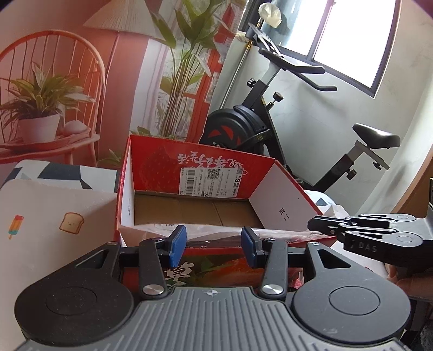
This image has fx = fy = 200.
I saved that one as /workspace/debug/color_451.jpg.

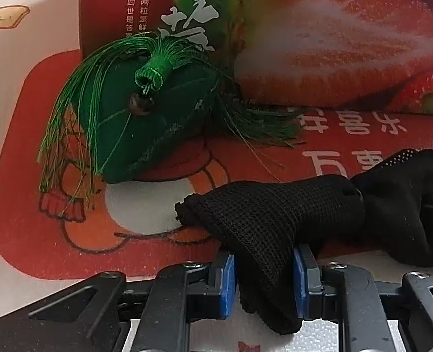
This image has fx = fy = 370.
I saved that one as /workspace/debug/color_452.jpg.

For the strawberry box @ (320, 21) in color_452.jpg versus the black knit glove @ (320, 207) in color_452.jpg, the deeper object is the strawberry box.
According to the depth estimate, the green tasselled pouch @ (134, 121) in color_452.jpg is 163mm from the camera.
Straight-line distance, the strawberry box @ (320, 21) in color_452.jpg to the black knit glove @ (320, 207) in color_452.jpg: 113mm.
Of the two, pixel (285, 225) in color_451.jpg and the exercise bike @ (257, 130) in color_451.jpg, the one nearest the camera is pixel (285, 225) in color_451.jpg.
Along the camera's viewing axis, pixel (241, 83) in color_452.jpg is 226mm out.
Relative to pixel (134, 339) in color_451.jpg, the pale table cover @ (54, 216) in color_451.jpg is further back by 235mm.
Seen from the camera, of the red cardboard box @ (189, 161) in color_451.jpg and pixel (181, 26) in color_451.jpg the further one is pixel (181, 26) in color_451.jpg.
